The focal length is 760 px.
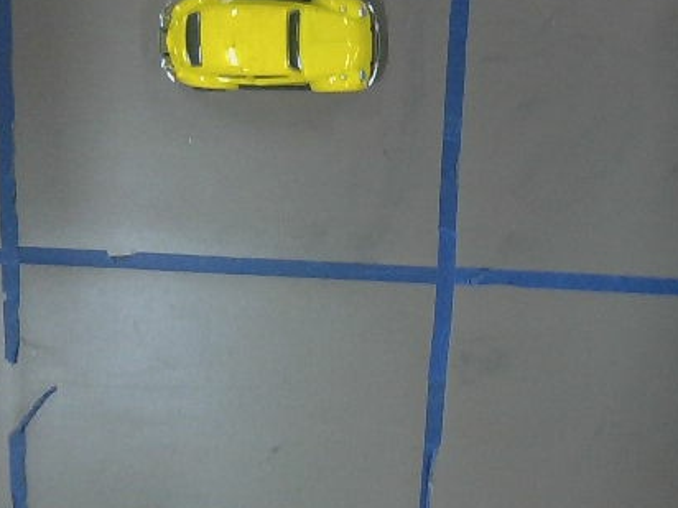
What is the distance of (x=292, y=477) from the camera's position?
465mm

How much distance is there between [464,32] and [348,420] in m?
0.23

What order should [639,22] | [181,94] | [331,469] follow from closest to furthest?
1. [639,22]
2. [181,94]
3. [331,469]

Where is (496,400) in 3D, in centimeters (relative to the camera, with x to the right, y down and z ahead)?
(9.3, 8.7, 44.3)

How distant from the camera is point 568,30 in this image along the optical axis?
1.303 ft

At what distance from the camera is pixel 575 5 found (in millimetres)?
394

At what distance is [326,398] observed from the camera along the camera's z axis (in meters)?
0.45

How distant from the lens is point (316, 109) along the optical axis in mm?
421

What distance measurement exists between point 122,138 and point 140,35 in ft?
0.19

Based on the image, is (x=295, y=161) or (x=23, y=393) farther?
(x=23, y=393)

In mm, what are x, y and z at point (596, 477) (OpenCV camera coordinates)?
(155, 135, 447)

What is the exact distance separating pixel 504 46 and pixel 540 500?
269 mm

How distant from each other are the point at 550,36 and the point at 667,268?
147 millimetres

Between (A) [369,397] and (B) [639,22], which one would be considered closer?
(B) [639,22]

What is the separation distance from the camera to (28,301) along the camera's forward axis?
45.7 cm

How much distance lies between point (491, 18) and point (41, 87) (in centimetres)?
24.6

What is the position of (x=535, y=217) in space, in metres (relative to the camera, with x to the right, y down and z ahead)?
(0.110, -0.020, 0.419)

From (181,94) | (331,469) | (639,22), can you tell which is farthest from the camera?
(331,469)

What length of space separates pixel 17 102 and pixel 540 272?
11.97 inches

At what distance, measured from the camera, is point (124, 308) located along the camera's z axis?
45.3cm

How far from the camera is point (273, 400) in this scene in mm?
456

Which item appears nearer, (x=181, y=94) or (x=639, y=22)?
(x=639, y=22)

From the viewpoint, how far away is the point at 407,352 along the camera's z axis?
17.43 inches
